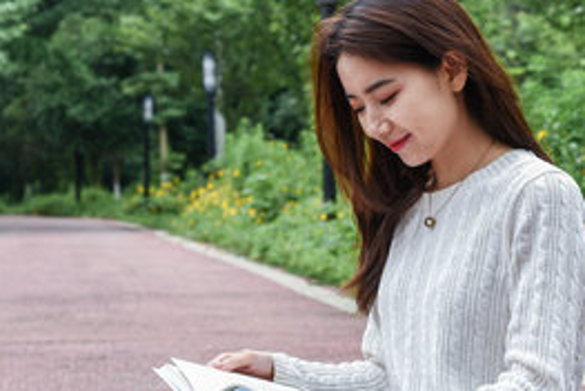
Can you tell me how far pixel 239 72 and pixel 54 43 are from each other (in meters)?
12.1

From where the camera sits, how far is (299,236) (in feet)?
50.5

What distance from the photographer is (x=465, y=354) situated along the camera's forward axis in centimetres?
277

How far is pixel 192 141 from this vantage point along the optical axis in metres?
51.0

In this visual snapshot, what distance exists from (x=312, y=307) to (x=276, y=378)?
760cm

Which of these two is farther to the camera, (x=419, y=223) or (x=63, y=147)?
(x=63, y=147)

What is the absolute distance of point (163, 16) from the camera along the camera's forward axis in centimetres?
3617

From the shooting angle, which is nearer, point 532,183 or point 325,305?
point 532,183

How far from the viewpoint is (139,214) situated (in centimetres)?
3790

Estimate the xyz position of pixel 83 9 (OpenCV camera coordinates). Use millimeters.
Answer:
(-6769, -6030, 47726)

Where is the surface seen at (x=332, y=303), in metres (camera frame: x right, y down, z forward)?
(0.30, 0.82, 10.85)

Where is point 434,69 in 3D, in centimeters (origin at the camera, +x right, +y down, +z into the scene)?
(27, -24, 276)

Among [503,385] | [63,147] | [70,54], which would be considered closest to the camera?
[503,385]

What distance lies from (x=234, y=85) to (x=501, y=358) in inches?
1363

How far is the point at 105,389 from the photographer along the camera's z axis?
6.56m

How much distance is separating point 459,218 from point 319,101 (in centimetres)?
39

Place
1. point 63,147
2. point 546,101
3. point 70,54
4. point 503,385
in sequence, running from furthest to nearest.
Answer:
point 63,147 > point 70,54 > point 546,101 > point 503,385

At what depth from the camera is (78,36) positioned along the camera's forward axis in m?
46.8

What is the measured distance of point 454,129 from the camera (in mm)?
2896

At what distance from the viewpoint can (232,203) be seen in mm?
22663

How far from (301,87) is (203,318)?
21778mm

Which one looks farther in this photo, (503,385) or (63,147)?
(63,147)

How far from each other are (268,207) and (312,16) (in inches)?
295
